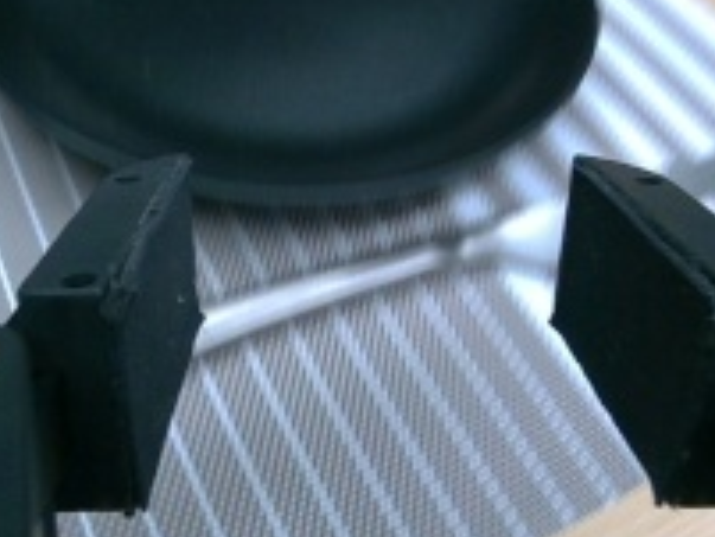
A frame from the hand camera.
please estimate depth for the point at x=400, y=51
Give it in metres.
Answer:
The range from the camera to the point at x=400, y=51 is 0.269 m.
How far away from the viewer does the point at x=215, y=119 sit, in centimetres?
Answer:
From the lens, the point at x=215, y=119 is about 24.4 cm away.
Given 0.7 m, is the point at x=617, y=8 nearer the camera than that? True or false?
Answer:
True
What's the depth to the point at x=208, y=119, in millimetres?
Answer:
From the lens, the point at x=208, y=119 is about 244 mm away.
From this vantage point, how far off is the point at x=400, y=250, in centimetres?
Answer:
Relative to the camera, the point at x=400, y=250 sits at a depth of 23.0 cm.
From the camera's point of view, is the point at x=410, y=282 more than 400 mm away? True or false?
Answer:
False
